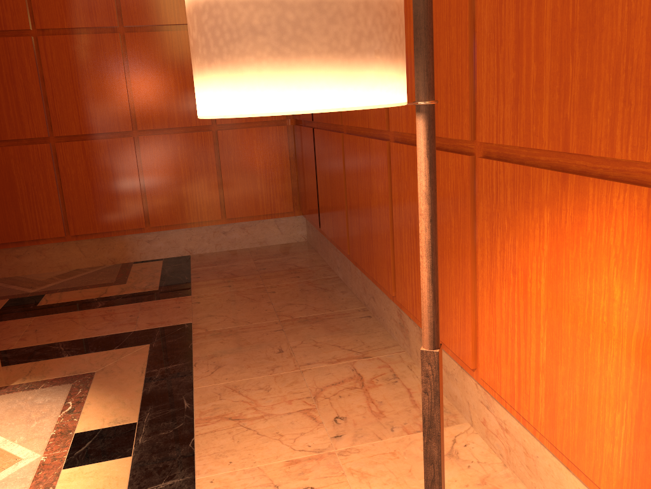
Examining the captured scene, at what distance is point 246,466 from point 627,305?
55.1 inches

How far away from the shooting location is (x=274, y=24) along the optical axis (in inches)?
25.5

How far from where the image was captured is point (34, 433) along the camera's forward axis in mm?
2294

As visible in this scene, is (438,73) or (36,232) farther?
(36,232)

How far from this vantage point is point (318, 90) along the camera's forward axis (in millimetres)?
666

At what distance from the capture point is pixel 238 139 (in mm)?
4742

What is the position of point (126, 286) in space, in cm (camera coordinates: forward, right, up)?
(414, -146, -47)

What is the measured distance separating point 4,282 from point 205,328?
218cm

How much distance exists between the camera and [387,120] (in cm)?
256

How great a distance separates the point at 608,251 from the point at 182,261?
3.92 meters

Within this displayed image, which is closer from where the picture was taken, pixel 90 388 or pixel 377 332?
pixel 90 388

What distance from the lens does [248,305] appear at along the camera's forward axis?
3.59 m

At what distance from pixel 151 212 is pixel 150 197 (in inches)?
5.0

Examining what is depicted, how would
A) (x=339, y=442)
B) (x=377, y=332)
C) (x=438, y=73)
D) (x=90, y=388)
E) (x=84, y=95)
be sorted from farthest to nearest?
(x=84, y=95)
(x=377, y=332)
(x=90, y=388)
(x=339, y=442)
(x=438, y=73)

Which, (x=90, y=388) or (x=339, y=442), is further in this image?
(x=90, y=388)

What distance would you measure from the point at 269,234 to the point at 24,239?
197 cm

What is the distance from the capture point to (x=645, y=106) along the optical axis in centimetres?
110

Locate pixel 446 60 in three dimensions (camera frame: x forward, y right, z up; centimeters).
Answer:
(190, 41, 55)

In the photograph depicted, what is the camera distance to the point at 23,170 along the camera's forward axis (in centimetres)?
440

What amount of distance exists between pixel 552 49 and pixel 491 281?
2.41ft

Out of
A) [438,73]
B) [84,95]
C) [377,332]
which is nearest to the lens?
[438,73]

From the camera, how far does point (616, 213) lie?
3.97 feet

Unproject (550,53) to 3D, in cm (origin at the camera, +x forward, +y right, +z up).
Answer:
(136, 55, 41)
